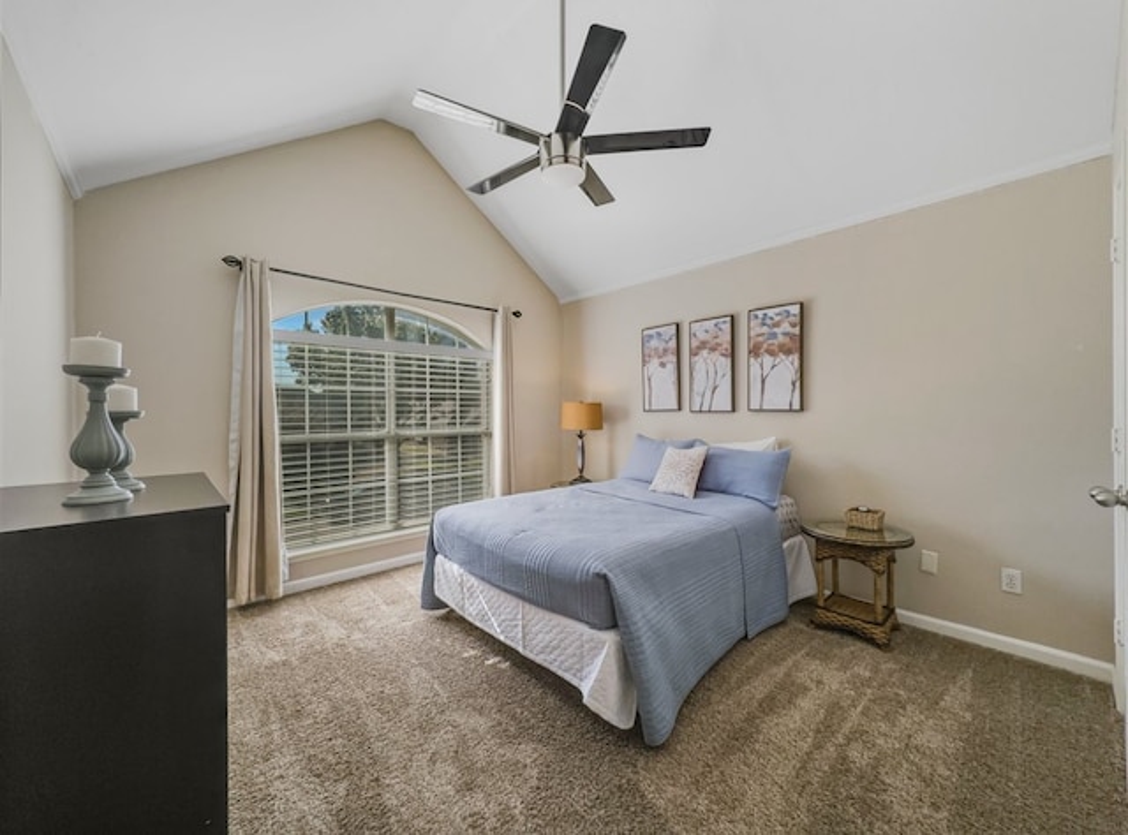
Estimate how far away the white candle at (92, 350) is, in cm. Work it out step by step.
Endpoints: (68, 350), (122, 353)
Physical size ≈ 12.7 cm
Apparent size = √((122 - 68)² + (353 - 350)²) = 54 px
Focal length ≈ 460 px
Distance = focal length × physical size / apparent size = 460 × 12.7 / 54 = 108.2 cm
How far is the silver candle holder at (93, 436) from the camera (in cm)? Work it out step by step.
Endpoints: (97, 367), (97, 505)
Physical size ≈ 33.6 cm
Apparent size = 505 - 367 = 138 px
Distance = focal length × physical size / apparent size = 460 × 33.6 / 138 = 112.0 cm
